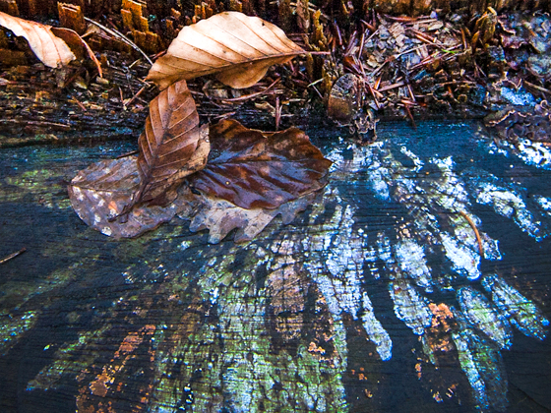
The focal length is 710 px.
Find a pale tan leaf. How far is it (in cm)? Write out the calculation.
Position in the image: (223, 51)
Edges: (153, 65), (290, 39)
Size in the image = √((290 - 153)² + (65 - 39)²) = 139 px
Real size ≈ 7.2 cm
Depth = focal length × real size / size in the image = 710 × 7.2 / 139 = 36.8 cm
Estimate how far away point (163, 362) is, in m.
0.29
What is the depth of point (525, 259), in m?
0.32
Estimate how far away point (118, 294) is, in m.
0.31
